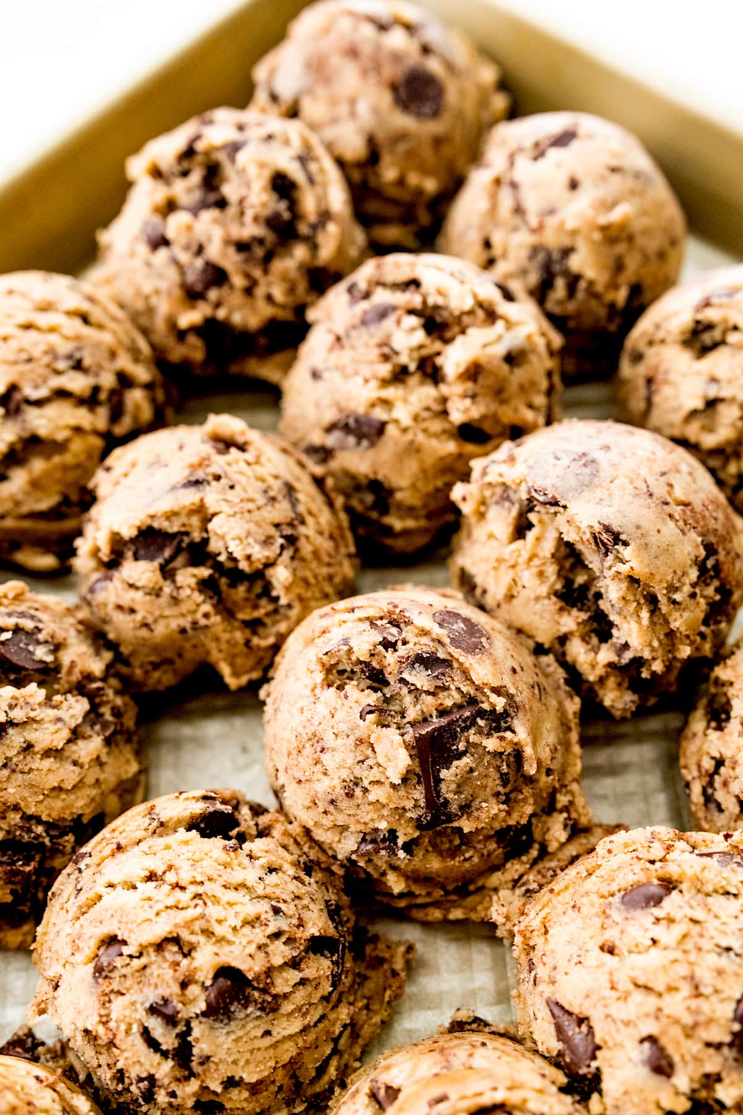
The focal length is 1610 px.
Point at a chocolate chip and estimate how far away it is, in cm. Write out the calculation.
Position in the image: (574, 1039)
Opposite edges: (555, 999), (588, 1075)
Apparent size = sqrt((588 - 555)^2 + (1075 - 999)^2) = 83 px
True size: about 1.1 cm
Depth = focal length * true size / apparent size = 1610 * 1.1 / 83 = 21.3 cm
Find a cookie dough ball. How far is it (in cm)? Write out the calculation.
Position in the image: (425, 749)
Opposite edges: (308, 619), (532, 863)
Apparent size = sqrt((532 - 308)^2 + (863 - 619)^2) = 331 px
True size: about 4.6 cm
Depth = focal length * true size / apparent size = 1610 * 4.6 / 331 = 22.4 cm
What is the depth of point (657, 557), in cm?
22.9
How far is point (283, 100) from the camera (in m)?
0.292
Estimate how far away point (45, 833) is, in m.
0.236
